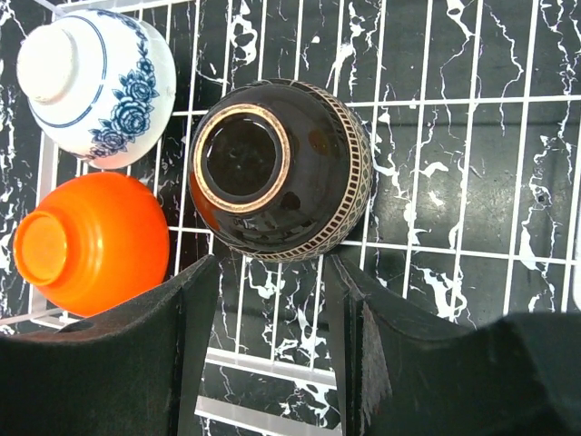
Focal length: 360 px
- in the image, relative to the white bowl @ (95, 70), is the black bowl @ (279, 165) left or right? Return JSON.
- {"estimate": "right"}
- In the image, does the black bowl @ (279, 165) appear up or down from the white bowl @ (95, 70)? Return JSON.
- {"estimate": "down"}
